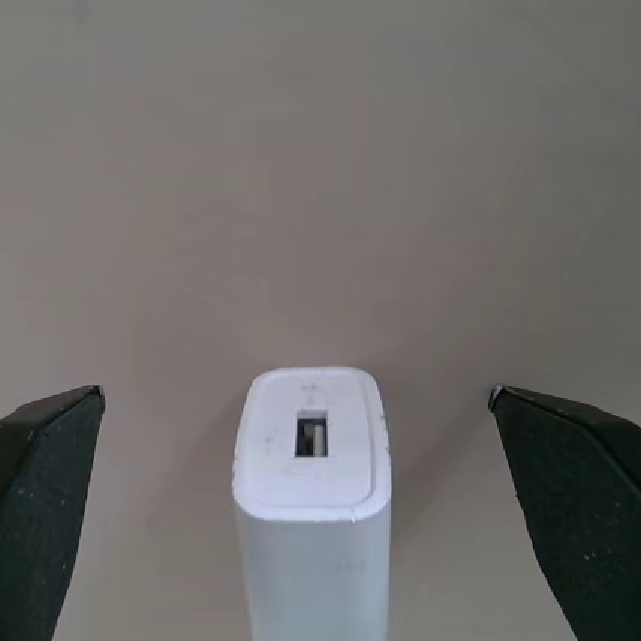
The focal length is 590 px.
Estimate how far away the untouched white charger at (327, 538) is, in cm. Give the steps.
True size ≈ 2.2 cm
Edges: (240, 538), (388, 538)
Size in pixels = 388 − 240 = 148 px
Depth = focal length × true size ÷ size in pixels = 590 × 2.2 ÷ 148 = 8.8 cm
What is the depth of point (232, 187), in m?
0.095
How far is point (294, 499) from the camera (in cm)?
8.5
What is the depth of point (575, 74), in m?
0.080
